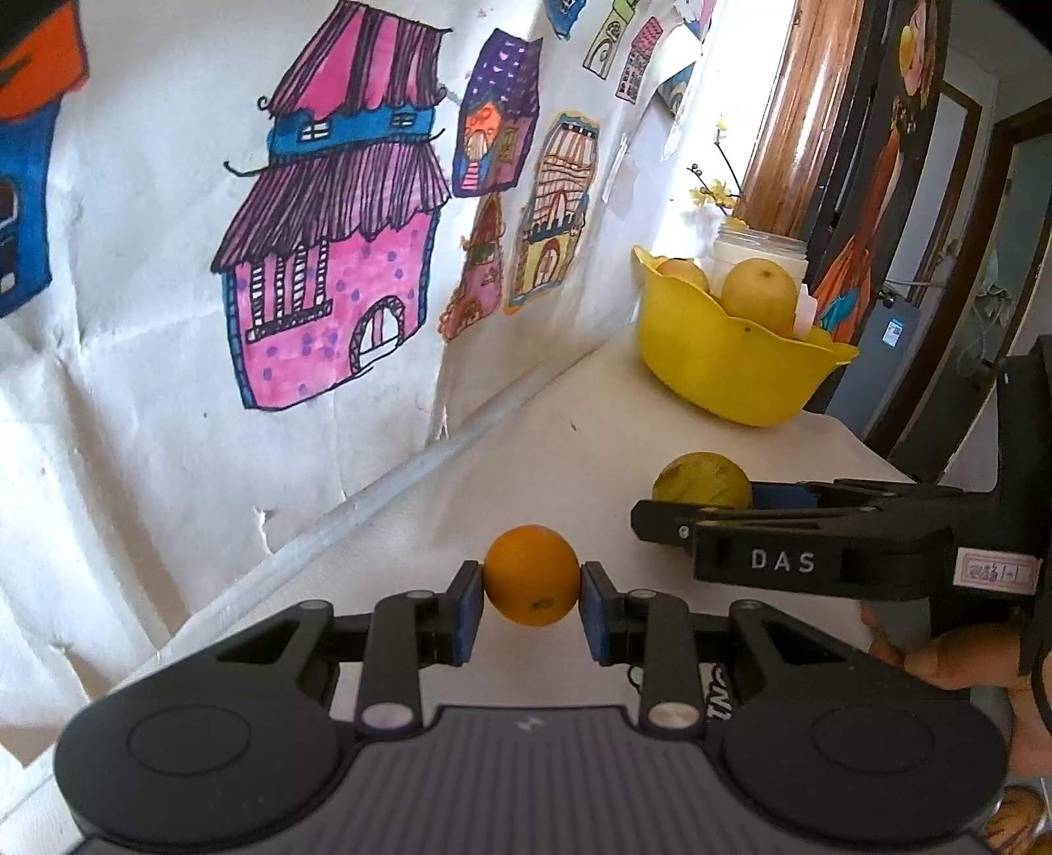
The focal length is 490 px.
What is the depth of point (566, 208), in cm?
23.1
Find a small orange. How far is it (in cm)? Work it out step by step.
Pixel: (531, 574)
Endpoints: (531, 525), (531, 627)
Span in pixels = 627 − 525 = 102 px
Actual span ≈ 3.2 cm
Distance from the camera = focal length × actual span ÷ span in pixels = 490 × 3.2 ÷ 102 = 15.4 cm
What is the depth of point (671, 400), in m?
0.397
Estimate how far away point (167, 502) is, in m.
0.091
